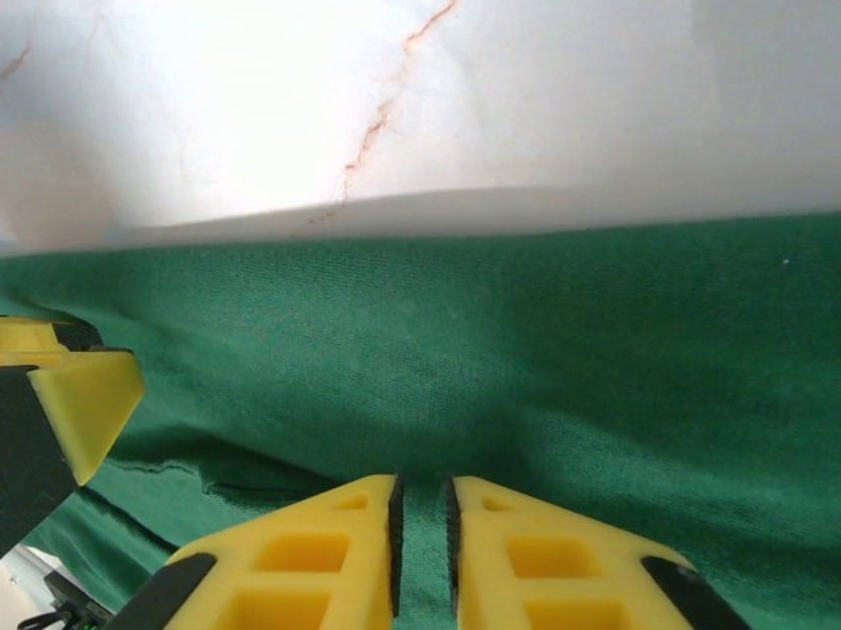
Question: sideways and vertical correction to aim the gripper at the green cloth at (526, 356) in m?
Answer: right by 0.019 meters, up by 0.022 meters

